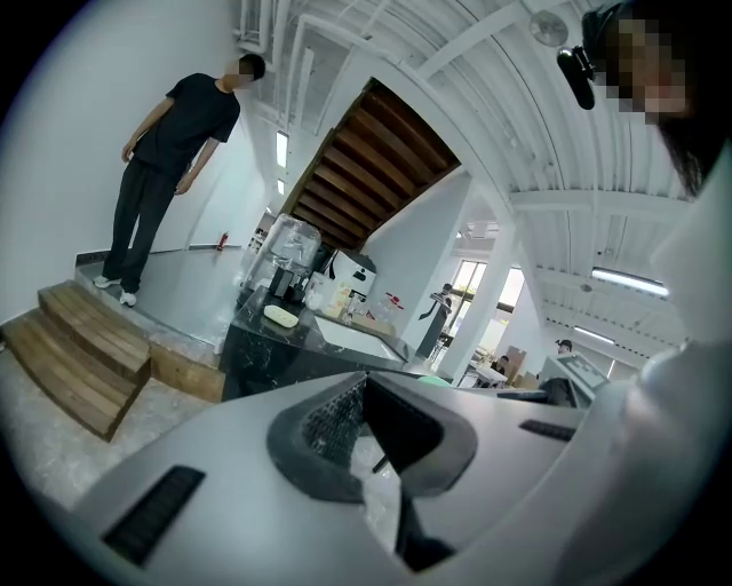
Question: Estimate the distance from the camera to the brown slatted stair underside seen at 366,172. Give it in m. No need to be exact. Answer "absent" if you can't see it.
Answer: 1.9 m.

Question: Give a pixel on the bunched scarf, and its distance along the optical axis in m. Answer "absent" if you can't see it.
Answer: absent

